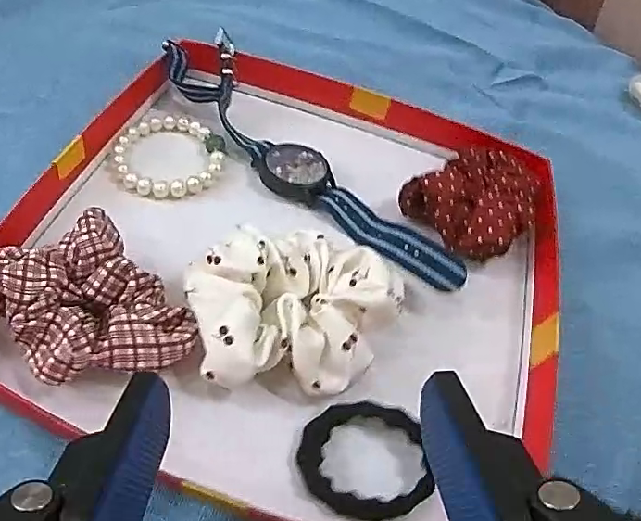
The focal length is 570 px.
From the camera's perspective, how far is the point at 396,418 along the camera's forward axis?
24.1 cm

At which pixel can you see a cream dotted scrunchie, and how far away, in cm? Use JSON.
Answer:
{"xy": [294, 312], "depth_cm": 23.1}

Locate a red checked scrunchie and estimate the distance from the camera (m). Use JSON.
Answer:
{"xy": [81, 298], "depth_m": 0.218}

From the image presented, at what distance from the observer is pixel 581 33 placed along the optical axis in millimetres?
594

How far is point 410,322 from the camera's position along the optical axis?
0.277 metres

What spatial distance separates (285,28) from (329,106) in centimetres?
11.7

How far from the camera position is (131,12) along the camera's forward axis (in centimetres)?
41.2

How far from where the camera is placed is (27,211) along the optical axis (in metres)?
0.248

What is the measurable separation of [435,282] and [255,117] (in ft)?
0.519

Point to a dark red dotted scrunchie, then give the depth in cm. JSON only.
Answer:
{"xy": [474, 196], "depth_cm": 30.6}

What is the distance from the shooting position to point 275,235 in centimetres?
29.5

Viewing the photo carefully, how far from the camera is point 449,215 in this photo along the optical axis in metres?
0.298

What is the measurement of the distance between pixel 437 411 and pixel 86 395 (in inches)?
6.53

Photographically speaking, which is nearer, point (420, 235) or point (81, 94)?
point (420, 235)

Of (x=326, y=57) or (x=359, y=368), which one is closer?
(x=359, y=368)

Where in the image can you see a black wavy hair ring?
(368,456)

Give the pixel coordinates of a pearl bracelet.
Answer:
(169,159)

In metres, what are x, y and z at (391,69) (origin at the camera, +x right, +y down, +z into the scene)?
(0.056, -0.148, 0.424)

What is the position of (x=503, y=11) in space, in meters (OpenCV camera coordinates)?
(0.202, -0.269, 0.556)

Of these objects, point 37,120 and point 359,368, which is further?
point 37,120

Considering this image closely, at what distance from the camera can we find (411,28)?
477mm

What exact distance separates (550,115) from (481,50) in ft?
0.298

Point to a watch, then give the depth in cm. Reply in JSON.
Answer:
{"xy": [298, 169], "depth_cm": 31.4}
